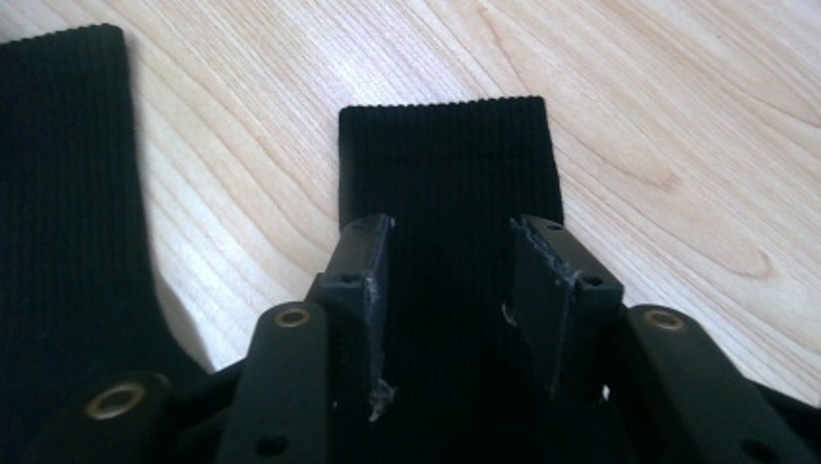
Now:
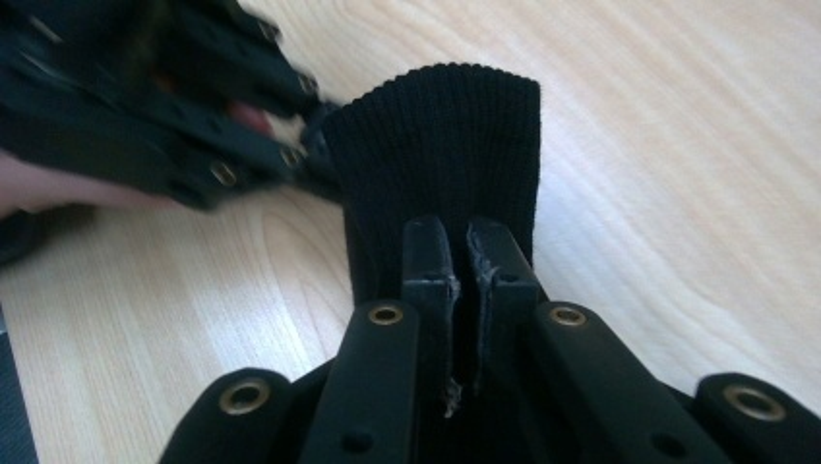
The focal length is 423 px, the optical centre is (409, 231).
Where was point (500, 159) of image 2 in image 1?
moved
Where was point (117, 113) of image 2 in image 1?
out of view
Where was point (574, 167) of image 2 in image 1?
[198, 83]
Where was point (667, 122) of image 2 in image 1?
[313, 22]
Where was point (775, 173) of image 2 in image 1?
[424, 72]
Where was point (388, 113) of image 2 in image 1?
moved
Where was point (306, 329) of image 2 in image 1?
out of view
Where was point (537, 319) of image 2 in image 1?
on the gripper
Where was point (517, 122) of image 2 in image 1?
moved
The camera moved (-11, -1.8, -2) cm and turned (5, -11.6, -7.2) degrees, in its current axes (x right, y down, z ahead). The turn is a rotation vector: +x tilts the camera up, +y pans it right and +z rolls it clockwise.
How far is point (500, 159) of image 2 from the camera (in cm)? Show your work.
In image 1: it moved, so can't triangulate
Depth by eye ~ 10.7 cm
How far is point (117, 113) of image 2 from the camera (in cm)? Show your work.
In image 1: out of view, so can't triangulate
Depth by eye ~ 11.0 cm
